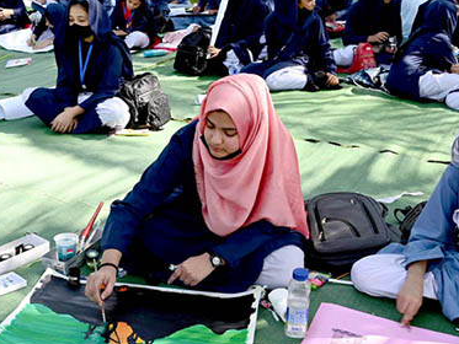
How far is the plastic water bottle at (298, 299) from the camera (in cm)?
255.7
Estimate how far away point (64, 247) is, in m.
3.08
